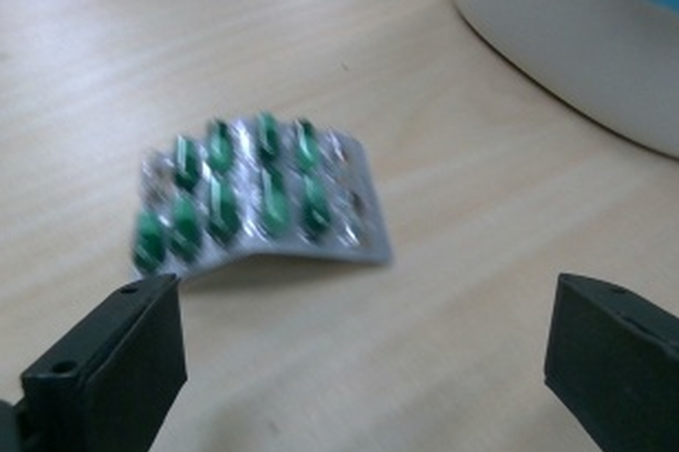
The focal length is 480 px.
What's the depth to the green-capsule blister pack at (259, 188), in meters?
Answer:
0.142 meters
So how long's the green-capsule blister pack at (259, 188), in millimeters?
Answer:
76 millimeters
